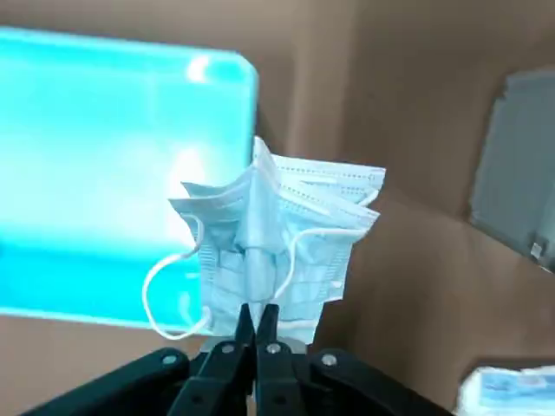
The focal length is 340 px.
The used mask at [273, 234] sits 6.2 inches from the camera.
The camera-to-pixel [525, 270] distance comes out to 15.7 inches.
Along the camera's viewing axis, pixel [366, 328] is 16.7 inches out.
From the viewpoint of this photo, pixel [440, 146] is 14.3 inches away.
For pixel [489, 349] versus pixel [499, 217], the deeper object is pixel [489, 349].
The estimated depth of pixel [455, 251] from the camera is 15.5 inches.
